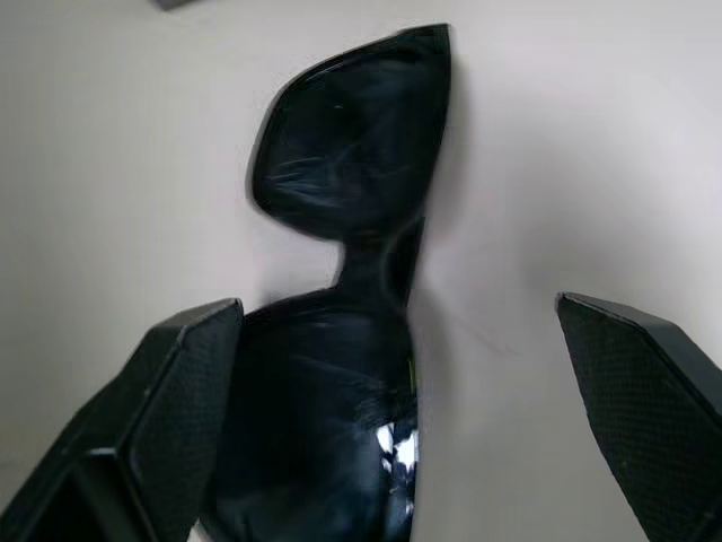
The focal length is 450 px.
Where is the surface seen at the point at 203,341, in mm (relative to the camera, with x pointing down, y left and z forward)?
(12, 26, 78)

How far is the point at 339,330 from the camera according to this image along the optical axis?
0.336ft

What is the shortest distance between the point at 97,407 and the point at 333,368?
0.050 m

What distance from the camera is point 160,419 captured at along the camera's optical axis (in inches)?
2.45

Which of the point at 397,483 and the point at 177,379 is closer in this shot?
the point at 177,379

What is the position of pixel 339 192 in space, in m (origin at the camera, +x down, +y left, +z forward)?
(-0.021, 0.004, 0.119)

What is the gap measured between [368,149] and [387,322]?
0.157ft

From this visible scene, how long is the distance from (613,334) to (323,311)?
5.9 centimetres

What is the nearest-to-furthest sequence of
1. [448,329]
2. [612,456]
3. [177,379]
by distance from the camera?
[177,379], [612,456], [448,329]

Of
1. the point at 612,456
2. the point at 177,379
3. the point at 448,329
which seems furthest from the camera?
the point at 448,329

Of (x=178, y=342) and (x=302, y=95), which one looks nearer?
(x=178, y=342)

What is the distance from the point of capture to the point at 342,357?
0.330ft

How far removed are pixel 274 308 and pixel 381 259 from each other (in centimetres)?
3.2

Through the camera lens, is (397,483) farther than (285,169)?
No

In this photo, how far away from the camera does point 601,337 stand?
3.20 inches

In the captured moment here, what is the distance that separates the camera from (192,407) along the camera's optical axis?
71 millimetres

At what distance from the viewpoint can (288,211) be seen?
0.405 feet

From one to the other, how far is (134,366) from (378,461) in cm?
5.3

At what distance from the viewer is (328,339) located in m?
0.102

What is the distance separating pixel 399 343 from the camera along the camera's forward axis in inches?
3.97

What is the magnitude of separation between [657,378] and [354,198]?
0.257ft

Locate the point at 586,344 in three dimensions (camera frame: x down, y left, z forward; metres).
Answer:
(0.014, -0.045, 0.084)

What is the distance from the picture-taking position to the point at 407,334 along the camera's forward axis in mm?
103
